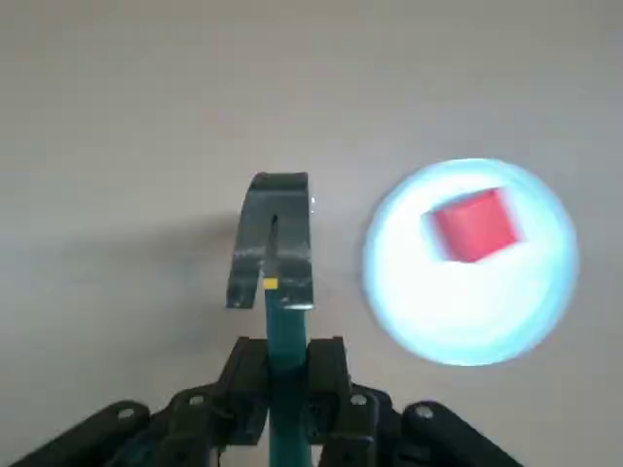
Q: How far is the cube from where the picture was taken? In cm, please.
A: 30.0
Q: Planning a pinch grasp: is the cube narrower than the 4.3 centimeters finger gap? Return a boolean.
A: false
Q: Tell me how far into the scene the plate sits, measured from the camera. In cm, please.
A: 34.4
